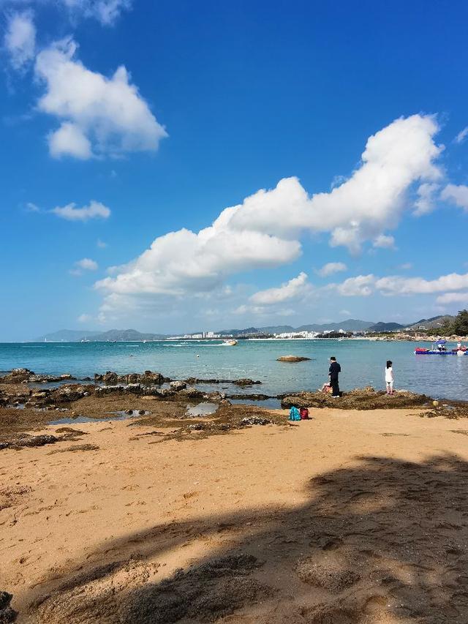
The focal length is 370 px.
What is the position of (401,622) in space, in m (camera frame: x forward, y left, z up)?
(3.05, -1.36, -2.53)

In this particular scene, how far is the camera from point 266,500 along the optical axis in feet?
19.9

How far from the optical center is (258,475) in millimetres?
7496

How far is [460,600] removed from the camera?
3.29 meters

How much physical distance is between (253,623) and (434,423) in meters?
12.5

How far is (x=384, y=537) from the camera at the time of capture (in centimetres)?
450

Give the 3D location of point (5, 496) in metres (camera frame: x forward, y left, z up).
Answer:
(6.99, 4.27, -3.44)

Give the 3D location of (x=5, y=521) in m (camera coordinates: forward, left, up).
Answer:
(5.97, 3.64, -3.33)

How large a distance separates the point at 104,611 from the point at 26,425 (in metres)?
13.9

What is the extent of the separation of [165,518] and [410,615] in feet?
11.8

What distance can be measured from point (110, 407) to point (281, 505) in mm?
15792

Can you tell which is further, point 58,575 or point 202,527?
point 202,527

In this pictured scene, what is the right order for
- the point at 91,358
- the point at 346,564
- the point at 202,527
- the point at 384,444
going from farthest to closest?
the point at 91,358
the point at 384,444
the point at 202,527
the point at 346,564

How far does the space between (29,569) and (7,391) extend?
89.2ft

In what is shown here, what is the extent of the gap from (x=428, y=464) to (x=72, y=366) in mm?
54851

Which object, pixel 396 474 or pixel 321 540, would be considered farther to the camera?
pixel 396 474

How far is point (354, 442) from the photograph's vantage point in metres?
10.1

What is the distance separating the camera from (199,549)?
14.7 feet

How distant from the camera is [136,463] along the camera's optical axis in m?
8.88

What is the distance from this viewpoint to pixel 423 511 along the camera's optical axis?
17.2 ft

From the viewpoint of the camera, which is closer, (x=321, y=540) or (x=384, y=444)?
(x=321, y=540)

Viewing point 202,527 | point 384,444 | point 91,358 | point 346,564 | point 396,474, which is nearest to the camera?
point 346,564

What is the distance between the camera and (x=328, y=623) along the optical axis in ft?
10.2
